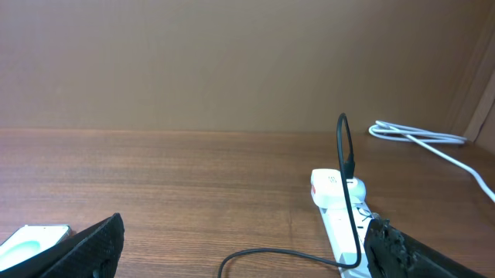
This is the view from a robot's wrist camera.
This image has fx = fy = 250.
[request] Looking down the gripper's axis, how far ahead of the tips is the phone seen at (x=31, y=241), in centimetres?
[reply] 15.6 centimeters
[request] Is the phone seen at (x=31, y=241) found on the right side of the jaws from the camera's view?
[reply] no
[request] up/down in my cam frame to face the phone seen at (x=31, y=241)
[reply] down
